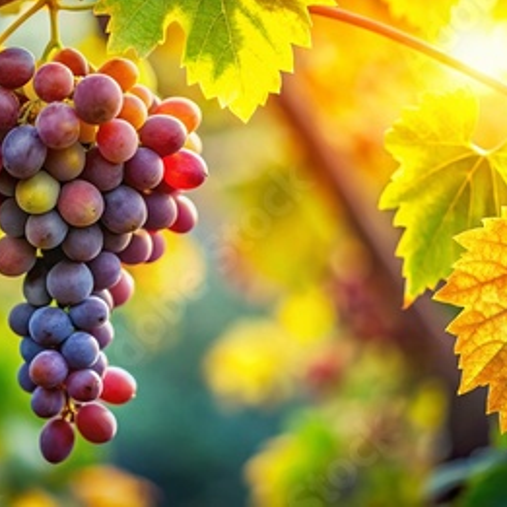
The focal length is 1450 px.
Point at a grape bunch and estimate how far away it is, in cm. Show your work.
Location: (63, 204)
Edges: (24, 49), (101, 441)
Span in pixels = sqrt((101 - 24)^2 + (441 - 49)^2) = 399 px
Real span ≈ 15.7 cm
Distance from the camera = focal length * real span / span in pixels = 1450 * 15.7 / 399 = 57.1 cm
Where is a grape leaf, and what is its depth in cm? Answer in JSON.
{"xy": [463, 179], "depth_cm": 66.9}
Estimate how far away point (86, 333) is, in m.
0.574
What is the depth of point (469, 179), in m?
0.668
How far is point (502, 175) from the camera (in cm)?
65.9
